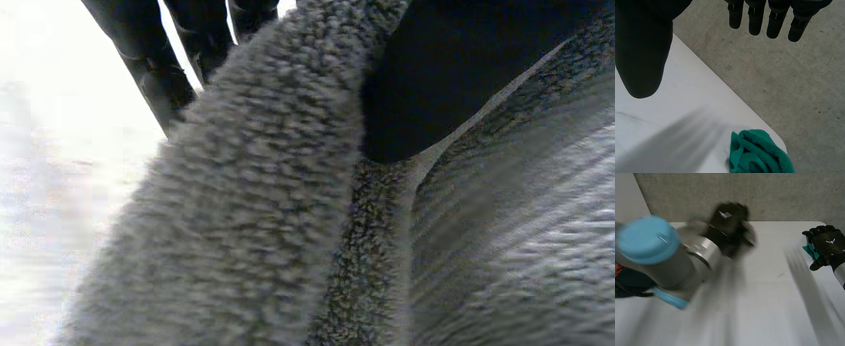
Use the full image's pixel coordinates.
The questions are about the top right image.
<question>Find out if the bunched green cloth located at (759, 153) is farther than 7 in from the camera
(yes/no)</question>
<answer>yes</answer>
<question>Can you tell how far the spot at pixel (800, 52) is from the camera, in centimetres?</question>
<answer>60.2 cm</answer>
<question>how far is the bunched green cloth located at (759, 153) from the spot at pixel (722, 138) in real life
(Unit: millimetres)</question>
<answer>101 mm</answer>
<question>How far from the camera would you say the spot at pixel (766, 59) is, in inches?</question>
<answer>25.4 in</answer>
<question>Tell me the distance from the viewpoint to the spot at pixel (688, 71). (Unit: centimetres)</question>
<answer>50.8 cm</answer>
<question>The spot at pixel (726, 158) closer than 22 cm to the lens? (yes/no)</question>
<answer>no</answer>
